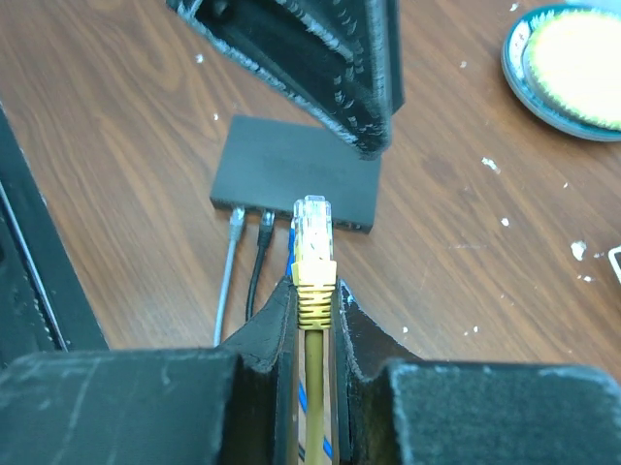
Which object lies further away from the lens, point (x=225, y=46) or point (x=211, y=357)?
Point (x=225, y=46).
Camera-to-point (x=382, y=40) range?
123 mm.
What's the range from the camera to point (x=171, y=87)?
436 mm.
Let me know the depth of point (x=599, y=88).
434 mm.
